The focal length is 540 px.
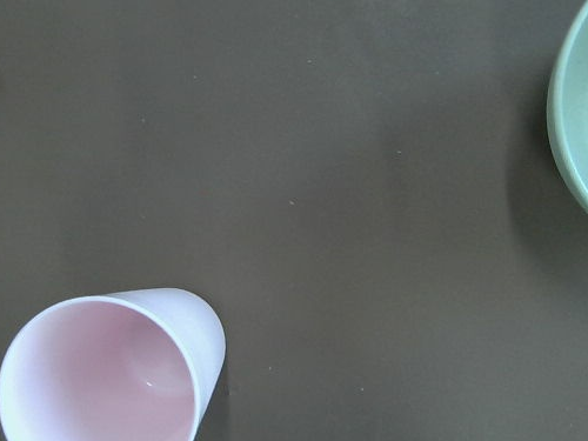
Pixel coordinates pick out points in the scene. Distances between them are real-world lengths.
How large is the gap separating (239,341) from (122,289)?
0.067 meters

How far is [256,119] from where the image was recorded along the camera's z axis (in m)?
0.274

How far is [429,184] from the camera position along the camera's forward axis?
26.5 cm

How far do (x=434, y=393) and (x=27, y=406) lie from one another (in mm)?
181

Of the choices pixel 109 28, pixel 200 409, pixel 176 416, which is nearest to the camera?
pixel 200 409

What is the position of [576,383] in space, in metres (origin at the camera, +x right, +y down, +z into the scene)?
(0.136, 0.079, 0.261)

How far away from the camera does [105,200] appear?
0.937 feet

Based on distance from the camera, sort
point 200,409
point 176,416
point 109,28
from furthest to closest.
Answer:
1. point 109,28
2. point 176,416
3. point 200,409

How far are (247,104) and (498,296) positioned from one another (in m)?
0.156

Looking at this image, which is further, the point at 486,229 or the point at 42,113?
the point at 42,113

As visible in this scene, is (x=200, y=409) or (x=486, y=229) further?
(x=486, y=229)

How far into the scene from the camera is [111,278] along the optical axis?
28.7 cm

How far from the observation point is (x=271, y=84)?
27.2 centimetres

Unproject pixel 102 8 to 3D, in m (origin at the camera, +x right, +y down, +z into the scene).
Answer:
(-0.099, -0.110, 0.281)

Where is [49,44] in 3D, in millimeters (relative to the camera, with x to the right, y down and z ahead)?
(-128, -93, 286)

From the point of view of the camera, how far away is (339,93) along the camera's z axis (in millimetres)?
269

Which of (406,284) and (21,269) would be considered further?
(21,269)

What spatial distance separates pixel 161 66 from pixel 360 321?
0.164 metres

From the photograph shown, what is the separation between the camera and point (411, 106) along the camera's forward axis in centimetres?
26.5

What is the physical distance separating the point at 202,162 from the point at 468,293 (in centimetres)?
14.8

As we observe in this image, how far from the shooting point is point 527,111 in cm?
25.8

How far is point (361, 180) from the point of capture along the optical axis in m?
0.269
